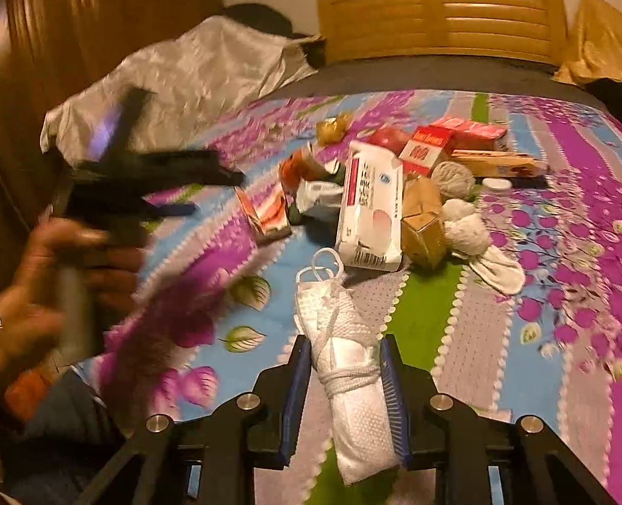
**Tell me the distance from the viewpoint to the surface at (371, 168).**
approx. 299 mm

**depth of the surface at (203, 114)**
approx. 1376 mm

**In terms of depth, which comes first from the camera: the surface at (476, 87) or the surface at (151, 481)?**
the surface at (151, 481)

**Which is closer to the camera if you compare the surface at (564, 327) and the surface at (290, 392)?**
the surface at (290, 392)

**Work out how far the surface at (245, 331) is from the camera's viewpoint.**
approx. 250 mm

**Any idea how far the surface at (564, 327) is from the surface at (245, 331)?**
approx. 258 mm

